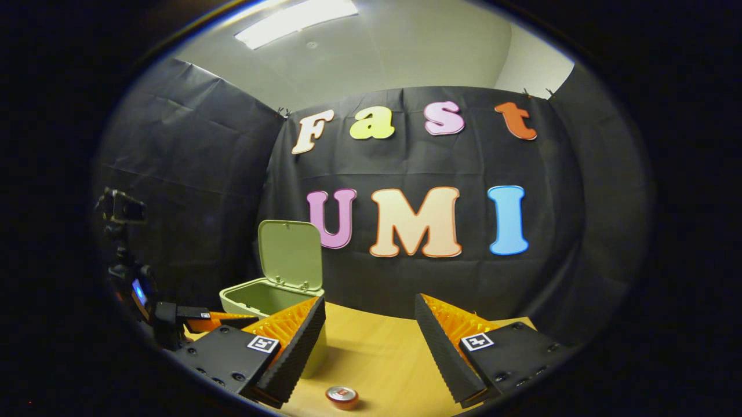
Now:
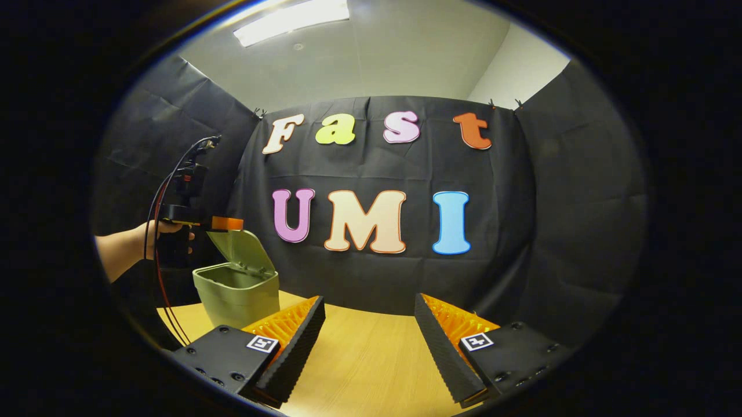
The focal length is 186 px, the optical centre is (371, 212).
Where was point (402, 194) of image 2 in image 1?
[455, 191]
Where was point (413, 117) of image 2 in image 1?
[453, 107]
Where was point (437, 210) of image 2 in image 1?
[493, 207]
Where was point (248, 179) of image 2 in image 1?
[278, 182]
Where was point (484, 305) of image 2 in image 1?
[533, 308]
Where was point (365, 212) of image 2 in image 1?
[415, 212]
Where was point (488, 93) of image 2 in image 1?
[515, 84]
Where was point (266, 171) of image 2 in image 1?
[298, 172]
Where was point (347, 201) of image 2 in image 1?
[394, 200]
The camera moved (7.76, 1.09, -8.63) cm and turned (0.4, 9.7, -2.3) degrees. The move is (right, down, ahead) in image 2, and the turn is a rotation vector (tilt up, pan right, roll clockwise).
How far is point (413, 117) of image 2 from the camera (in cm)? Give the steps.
Same point in image 1: (453, 107)
Lens distortion: too large to triangulate
Depth ≈ 90.0 cm
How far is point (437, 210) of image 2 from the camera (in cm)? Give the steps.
Same point in image 1: (493, 207)
Lens distortion: too large to triangulate
Depth ≈ 75.7 cm
